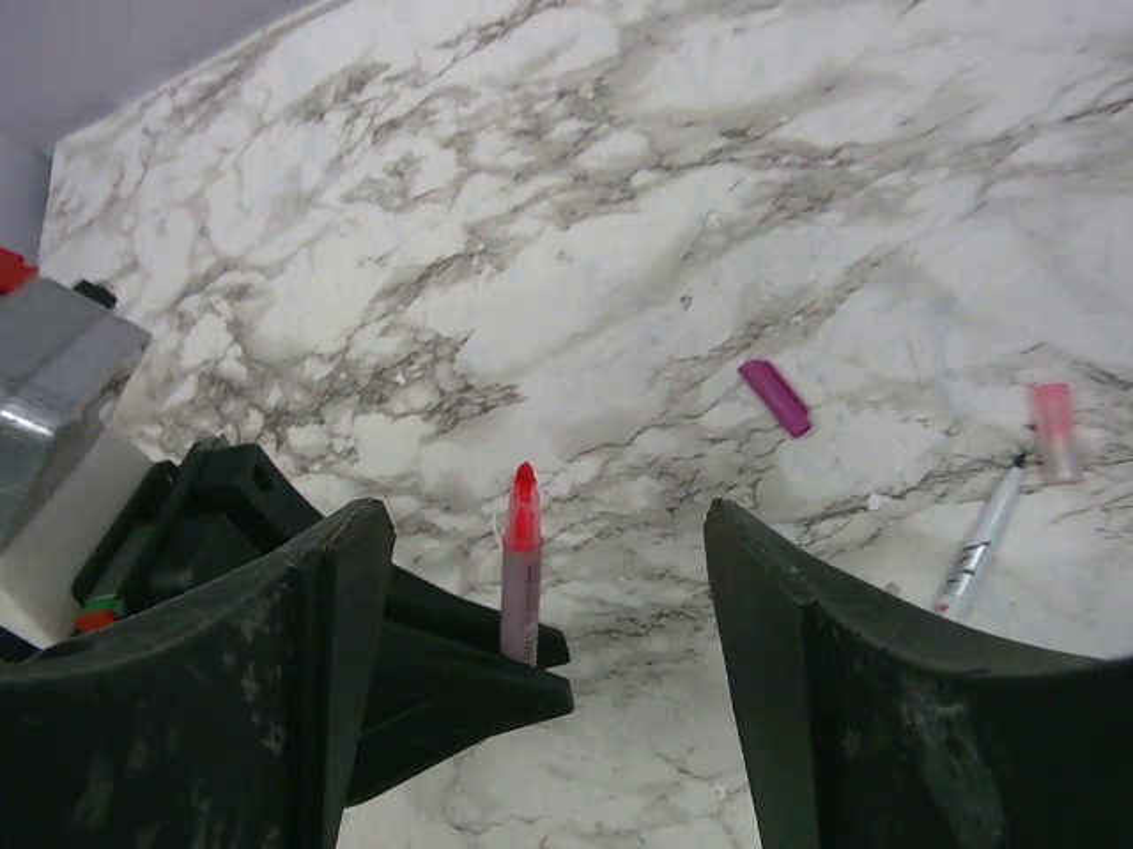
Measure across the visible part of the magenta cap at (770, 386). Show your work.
Actual size ≈ 4.2 cm
Endpoints: (749, 361), (807, 431)
Apparent size = √((807 - 749)² + (431 - 361)²) = 91 px
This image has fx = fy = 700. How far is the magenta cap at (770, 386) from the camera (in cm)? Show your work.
Distance = focal length × actual size / apparent size = 700 × 4.2 / 91 = 32.3 cm
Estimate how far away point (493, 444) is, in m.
0.395
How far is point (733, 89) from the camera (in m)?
0.365
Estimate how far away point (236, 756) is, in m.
0.082
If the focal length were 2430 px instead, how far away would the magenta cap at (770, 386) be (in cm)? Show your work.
Distance = focal length × actual size / apparent size = 2430 × 4.2 / 91 = 112.2 cm
